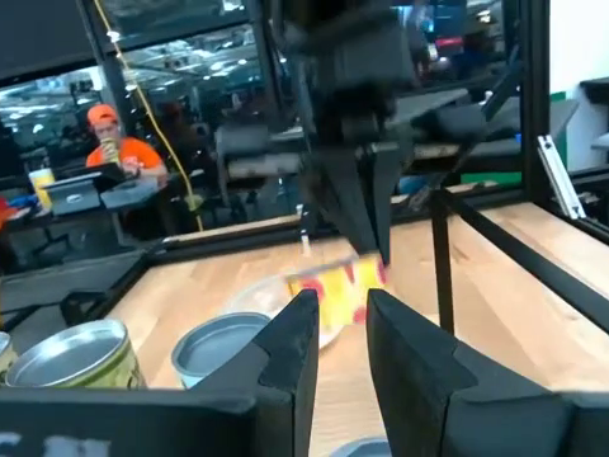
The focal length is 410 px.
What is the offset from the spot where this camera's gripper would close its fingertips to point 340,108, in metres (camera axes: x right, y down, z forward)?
(0.013, -0.094, 0.146)

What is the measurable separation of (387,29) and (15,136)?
4.139 m

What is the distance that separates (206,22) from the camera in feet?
10.804

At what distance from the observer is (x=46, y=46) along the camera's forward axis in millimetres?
3167

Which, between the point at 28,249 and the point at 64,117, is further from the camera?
the point at 28,249

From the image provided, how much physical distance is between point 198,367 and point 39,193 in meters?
2.336

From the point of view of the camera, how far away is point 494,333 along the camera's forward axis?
40.8cm

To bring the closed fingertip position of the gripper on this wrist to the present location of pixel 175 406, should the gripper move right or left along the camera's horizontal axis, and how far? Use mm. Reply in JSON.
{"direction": "left", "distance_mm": 20}

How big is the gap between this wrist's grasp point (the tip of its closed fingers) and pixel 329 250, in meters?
0.592

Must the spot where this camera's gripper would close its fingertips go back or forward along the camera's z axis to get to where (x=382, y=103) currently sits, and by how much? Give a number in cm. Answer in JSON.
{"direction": "forward", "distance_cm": 14.5}

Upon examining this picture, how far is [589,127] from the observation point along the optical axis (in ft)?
10.037

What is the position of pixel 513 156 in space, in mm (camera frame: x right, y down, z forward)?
(428, -147, 841)

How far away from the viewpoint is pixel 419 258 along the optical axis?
603 mm

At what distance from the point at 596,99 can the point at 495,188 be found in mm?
2963

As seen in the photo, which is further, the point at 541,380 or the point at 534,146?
the point at 534,146

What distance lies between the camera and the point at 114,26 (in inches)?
129.04

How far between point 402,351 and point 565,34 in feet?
11.993

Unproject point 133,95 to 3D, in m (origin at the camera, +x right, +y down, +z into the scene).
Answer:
(-1.413, -1.097, 3.388)

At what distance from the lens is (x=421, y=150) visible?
0.301m

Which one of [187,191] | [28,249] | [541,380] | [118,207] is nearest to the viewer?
[541,380]

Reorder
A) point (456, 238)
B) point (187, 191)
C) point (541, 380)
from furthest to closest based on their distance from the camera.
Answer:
point (187, 191) → point (456, 238) → point (541, 380)

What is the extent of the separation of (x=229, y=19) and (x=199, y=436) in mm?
3721

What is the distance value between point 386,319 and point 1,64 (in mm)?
4115

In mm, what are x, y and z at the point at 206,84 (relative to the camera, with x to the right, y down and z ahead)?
(-815, -1193, 3404)

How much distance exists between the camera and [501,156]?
849mm

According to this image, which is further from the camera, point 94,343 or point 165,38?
point 165,38

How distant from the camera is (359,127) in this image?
0.876 ft
